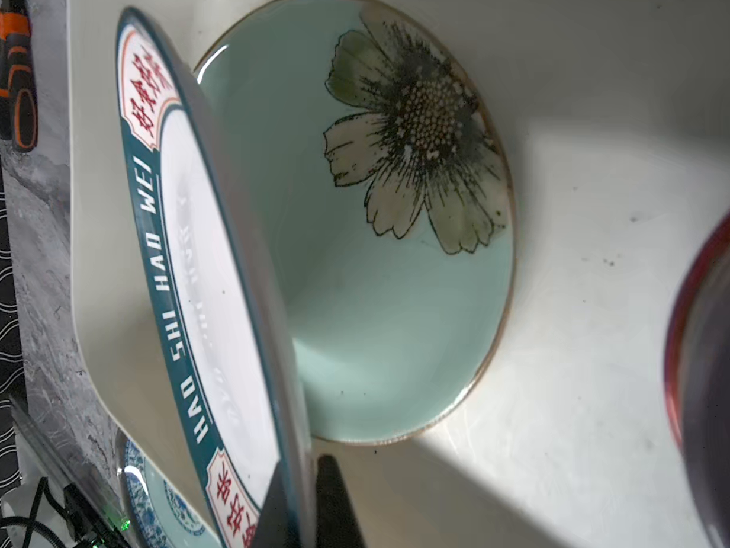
lens-to-spot at 314,141 distance ... 0.186 m
the green plate at 372,278 depth ... 0.189 m
range to the spot at 645,74 ... 0.133 m
depth of the spot at 173,497 ... 0.298 m
camera range to the spot at 126,367 ... 0.231 m
range to the spot at 251,412 ... 0.159 m
